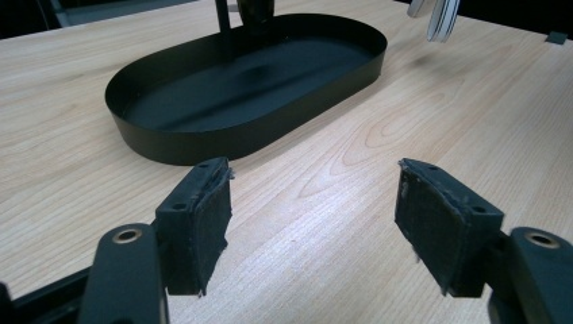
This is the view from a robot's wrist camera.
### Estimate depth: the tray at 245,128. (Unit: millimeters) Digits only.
207

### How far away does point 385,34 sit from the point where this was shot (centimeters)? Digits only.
41.7

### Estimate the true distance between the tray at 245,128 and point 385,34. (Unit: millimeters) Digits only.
314

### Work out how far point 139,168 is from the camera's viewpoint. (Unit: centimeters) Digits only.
21.1

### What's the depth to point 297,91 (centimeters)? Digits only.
29.1

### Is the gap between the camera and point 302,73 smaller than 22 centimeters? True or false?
false

